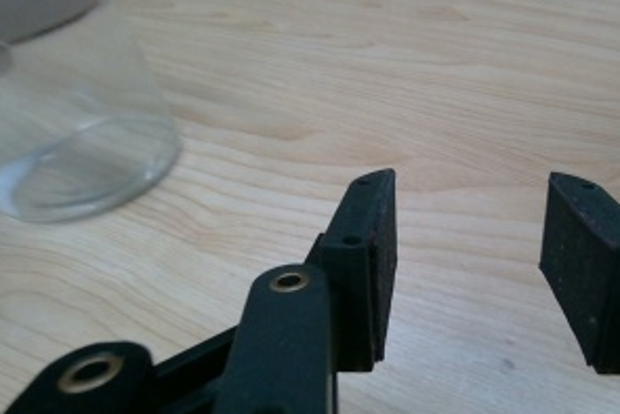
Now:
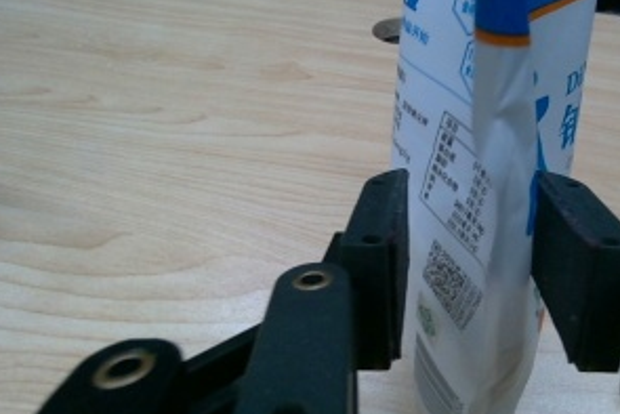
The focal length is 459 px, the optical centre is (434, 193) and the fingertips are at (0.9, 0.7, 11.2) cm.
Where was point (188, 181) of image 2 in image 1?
[368, 94]
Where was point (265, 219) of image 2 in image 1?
[449, 130]
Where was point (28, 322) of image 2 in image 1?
[246, 193]
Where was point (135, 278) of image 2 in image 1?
[335, 167]
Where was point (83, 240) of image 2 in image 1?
[281, 133]
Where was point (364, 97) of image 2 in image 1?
[524, 39]
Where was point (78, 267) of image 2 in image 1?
[282, 154]
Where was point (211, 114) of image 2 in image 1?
[378, 42]
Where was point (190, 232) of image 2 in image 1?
[378, 135]
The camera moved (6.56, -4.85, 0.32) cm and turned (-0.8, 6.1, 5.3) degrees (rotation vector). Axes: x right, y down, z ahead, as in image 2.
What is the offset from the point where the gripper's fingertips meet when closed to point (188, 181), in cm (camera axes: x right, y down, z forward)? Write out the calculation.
In image 1: (368, 94)
Lens distortion: small
Corrected for the turn = (368, 94) rotated by (0.8, -6.1, -5.3) degrees = (307, 94)
Shift in x = 307 - 188 = 119 px
Pixels from centre = 307 - 434 = -127 px
Depth = (focal length × move right - pixels from centre × move ahead) / shift = (459 × 6.56 - (-127) × 0.32) / 119 = (3011.04 - (-40.64)) / 119 = 3051.68 / 119 = 25.6 cm
Right of the camera = (x - centre x) × depth / focal length = (188 - 434) × 25.6 / 459 = -13.7 cm
Down from the camera = (y - centre y) × depth / focal length = (181 - 193) × 25.6 / 459 = -0.7 cm
Offset = (right, down, depth) - fingertips = (-13.7, -0.7, 25.6) - (0.9, 0.7, 11.2) = (-14.6, -1.4, 14.4) cm
Would the fingertips close on that exact spot? no
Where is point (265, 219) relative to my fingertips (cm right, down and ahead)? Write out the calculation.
In image 1: (449, 130)
Lens distortion: small
Corrected for the turn = (449, 130) rotated by (0.8, -6.1, -5.3) degrees = (394, 124)
Shift in x = 394 - 265 = 129 px
Pixels from centre = 394 - 434 = -40 px
Depth = (focal length × move right - pixels from centre × move ahead) / shift = (459 × 6.56 - (-40) × 0.32) / 129 = (3011.04 - (-12.8)) / 129 = 3023.84 / 129 = 23.4 cm
Right of the camera = (x - centre x) × depth / focal length = (265 - 434) × 23.4 / 459 = -8.6 cm
Down from the camera = (y - centre y) × depth / focal length = (219 - 193) × 23.4 / 459 = 1.3 cm
Offset = (right, down, depth) - fingertips = (-8.6, 1.3, 23.4) - (0.9, 0.7, 11.2) = (-9.5, 0.6, 12.2) cm
Would the fingertips close on that exact spot? no
